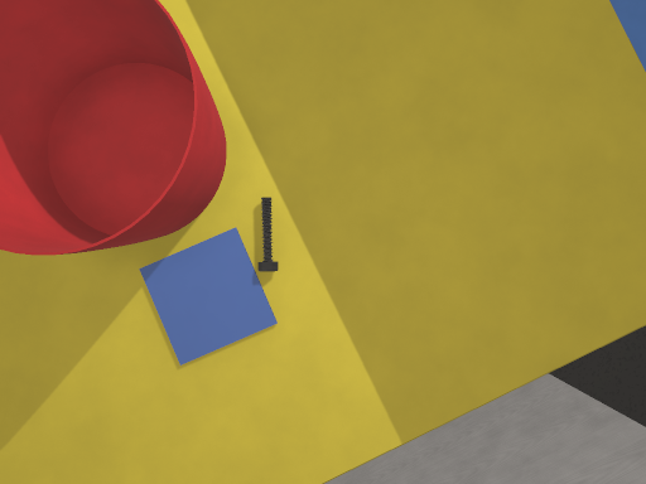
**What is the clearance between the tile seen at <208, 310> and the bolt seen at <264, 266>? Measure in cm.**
0.5

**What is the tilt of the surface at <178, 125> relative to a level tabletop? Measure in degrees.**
0

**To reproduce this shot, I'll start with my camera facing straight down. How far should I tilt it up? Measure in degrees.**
1

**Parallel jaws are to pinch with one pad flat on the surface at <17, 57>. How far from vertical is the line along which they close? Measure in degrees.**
85

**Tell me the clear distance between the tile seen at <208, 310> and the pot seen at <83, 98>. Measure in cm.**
1.8

